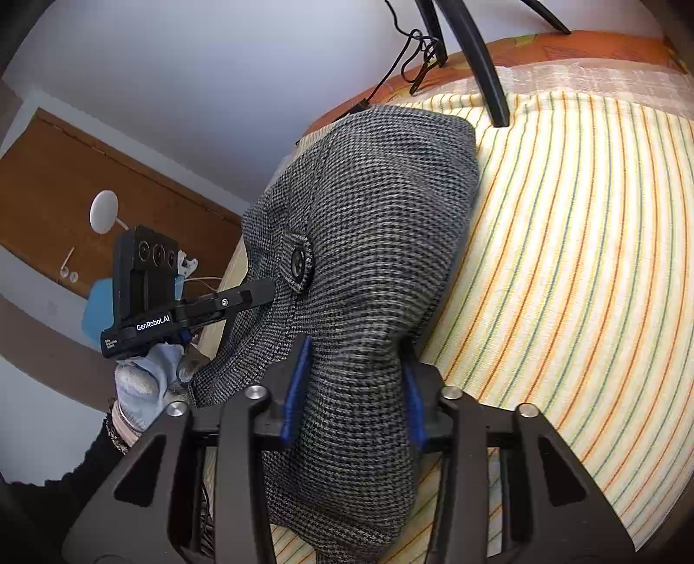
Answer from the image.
Measure how far the surface at x=496, y=391 and the surface at x=190, y=222 are from each other. Give it in meters. Answer in JSON.
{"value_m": 1.616}
The surface at x=150, y=369 from the surface at x=133, y=368, distance? Give it in meters. Answer in JSON.
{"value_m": 0.018}
Is it the case that the surface at x=545, y=323 lies farther from the camera than the surface at x=150, y=369? Answer in JSON.
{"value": false}
Checking: how far is the surface at x=133, y=368 from my camera right now? Give it in meters. Answer in JSON.
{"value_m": 0.174}
Which one's nearer, the surface at x=496, y=391 or the surface at x=332, y=146? Answer in JSON.
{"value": "surface at x=496, y=391"}
Out of the surface at x=190, y=222 and the surface at x=453, y=170, which one is the farther away? Answer in JSON.
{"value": "surface at x=190, y=222"}
Estimate the distance that separates the surface at x=332, y=146 and the surface at x=453, y=170. Give it in meters. Answer in JSON.
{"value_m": 0.067}
